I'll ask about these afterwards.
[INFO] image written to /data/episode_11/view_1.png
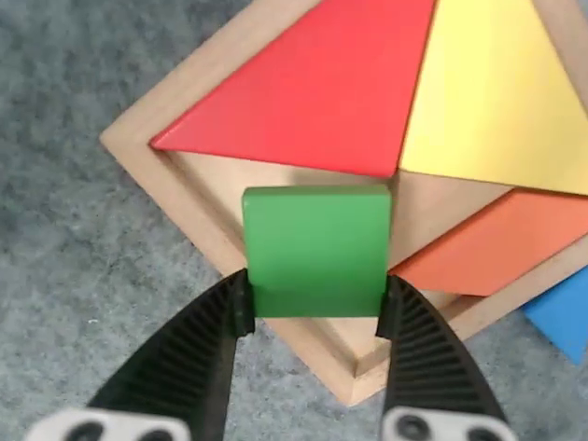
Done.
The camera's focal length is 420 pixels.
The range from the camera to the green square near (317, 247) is 11.1 cm.
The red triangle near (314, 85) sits 11.3 cm from the camera.
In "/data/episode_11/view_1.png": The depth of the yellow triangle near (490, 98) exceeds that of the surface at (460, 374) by 2.9 cm.
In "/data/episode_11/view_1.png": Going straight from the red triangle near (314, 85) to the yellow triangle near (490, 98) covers 4.8 cm.
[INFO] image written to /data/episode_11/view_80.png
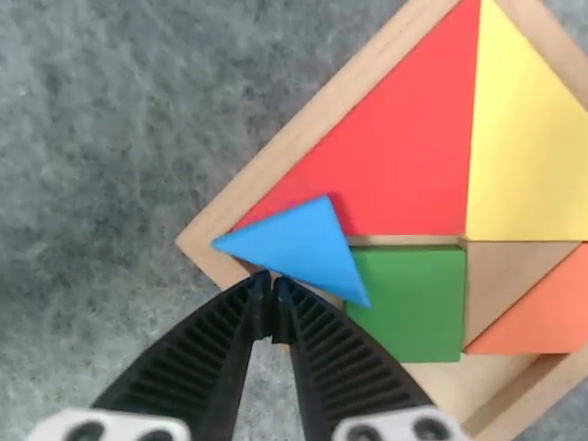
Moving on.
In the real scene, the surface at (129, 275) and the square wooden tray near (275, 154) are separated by 6.1 cm, point to point.
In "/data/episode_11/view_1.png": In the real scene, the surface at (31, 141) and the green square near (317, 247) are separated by 9.0 cm, point to point.
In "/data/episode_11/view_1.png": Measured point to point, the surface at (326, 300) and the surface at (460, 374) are 4.2 cm apart.
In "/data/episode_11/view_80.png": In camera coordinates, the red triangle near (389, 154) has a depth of 12.1 cm.
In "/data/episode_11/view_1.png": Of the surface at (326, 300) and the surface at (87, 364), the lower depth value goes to the surface at (326, 300).
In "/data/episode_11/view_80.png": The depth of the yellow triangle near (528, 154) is 12.0 cm.
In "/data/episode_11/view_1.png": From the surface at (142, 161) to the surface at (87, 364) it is 8.0 cm.
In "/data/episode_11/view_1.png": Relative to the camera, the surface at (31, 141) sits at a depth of 12.5 cm.
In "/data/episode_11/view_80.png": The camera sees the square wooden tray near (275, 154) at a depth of 12.2 cm.
